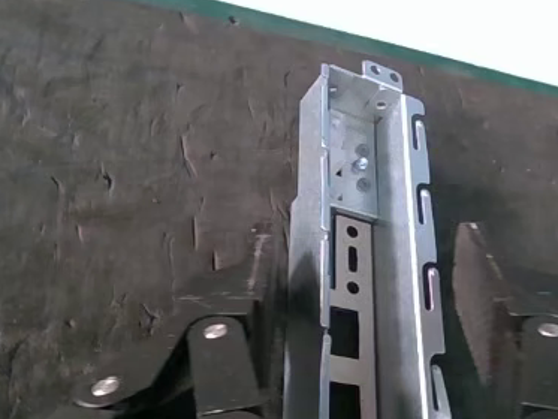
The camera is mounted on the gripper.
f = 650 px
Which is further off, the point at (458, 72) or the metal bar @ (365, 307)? The point at (458, 72).
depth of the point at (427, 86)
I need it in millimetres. 228 mm.
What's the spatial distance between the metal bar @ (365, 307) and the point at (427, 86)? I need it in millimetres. 94 mm.
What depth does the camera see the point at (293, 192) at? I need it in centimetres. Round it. 18 cm.
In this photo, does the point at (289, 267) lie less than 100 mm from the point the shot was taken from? No.
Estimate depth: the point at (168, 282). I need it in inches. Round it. 6 in.
